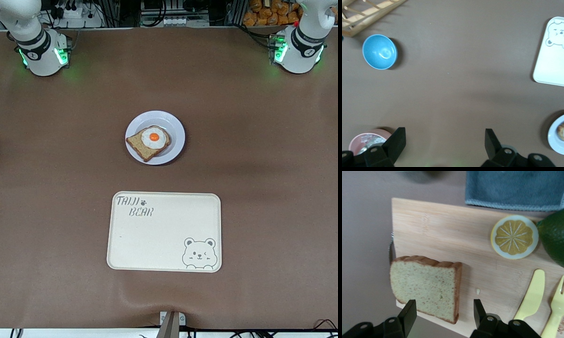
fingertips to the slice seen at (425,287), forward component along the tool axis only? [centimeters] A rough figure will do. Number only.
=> 8
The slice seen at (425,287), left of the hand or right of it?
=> left
